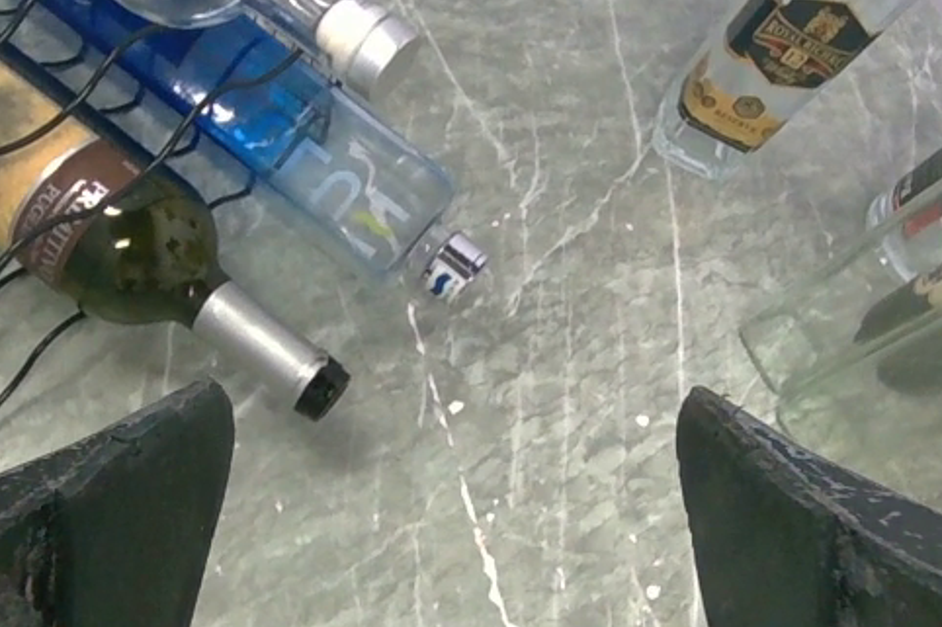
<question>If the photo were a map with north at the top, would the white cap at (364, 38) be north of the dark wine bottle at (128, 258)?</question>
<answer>yes</answer>
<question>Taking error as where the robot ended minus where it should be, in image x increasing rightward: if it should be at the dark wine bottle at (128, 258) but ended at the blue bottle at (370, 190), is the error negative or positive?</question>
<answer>positive</answer>
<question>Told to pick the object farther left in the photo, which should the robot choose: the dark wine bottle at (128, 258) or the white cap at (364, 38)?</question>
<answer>the dark wine bottle</answer>
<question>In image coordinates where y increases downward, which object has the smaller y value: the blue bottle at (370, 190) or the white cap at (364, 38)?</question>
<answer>the white cap</answer>
